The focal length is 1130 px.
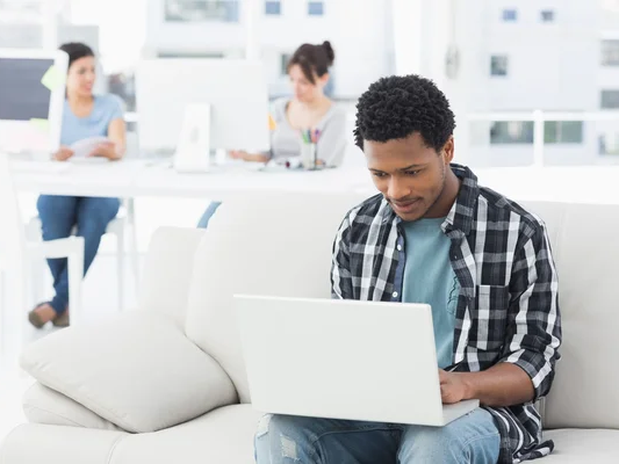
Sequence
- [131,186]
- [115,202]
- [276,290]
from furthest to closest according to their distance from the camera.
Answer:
[115,202], [131,186], [276,290]

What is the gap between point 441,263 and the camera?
2016mm

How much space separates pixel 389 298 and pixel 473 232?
198 mm

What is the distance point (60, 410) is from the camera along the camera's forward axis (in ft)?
7.07

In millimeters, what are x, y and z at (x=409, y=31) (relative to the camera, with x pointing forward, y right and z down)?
(5415, 479, -960)

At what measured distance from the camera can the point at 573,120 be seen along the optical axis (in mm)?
6065

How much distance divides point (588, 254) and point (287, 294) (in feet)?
1.97

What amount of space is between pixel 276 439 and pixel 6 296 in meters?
3.72

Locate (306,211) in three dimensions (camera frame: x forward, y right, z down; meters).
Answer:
(2.37, -0.01, -0.04)

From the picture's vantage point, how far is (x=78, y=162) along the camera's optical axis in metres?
4.39

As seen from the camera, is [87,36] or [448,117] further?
[87,36]

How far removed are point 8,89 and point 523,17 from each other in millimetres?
2695

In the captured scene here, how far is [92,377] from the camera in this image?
215 cm

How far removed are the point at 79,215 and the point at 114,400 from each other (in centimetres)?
280

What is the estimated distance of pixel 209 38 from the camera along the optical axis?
21.2ft

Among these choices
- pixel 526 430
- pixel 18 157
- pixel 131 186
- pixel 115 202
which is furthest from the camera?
pixel 18 157

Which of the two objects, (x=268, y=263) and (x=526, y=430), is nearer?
(x=526, y=430)

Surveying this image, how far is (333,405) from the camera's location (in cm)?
173

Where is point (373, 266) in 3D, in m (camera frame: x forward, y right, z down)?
(2.07, 0.12, 0.06)

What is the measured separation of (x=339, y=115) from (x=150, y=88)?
86 centimetres

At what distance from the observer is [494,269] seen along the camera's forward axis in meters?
1.97

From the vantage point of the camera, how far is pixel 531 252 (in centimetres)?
195

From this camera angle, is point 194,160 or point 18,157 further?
point 18,157
